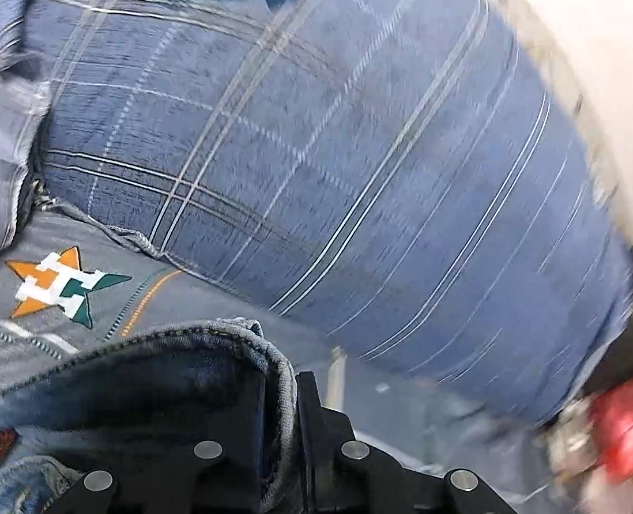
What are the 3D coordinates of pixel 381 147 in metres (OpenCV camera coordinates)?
(0.062, -0.103, 0.319)

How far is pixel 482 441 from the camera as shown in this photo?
1.580 ft

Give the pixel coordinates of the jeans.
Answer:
(189, 376)

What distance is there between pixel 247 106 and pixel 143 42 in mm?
105

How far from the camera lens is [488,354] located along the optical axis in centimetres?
49.4

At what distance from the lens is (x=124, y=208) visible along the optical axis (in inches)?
11.10

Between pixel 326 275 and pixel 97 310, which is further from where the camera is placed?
pixel 326 275

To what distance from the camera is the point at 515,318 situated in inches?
18.83

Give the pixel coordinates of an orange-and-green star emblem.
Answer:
(66, 290)

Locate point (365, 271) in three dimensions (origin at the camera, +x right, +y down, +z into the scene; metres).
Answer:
(0.051, 0.014, 0.370)

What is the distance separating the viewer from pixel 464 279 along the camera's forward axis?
414 millimetres

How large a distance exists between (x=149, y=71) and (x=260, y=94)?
9.4cm

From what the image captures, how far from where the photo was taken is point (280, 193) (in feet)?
1.020

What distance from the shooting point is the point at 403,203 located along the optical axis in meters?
0.348

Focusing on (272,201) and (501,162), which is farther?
(501,162)

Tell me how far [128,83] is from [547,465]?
100.4cm

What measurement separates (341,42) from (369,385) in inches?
14.88

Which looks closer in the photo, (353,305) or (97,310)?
(97,310)

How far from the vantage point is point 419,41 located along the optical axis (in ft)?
0.935
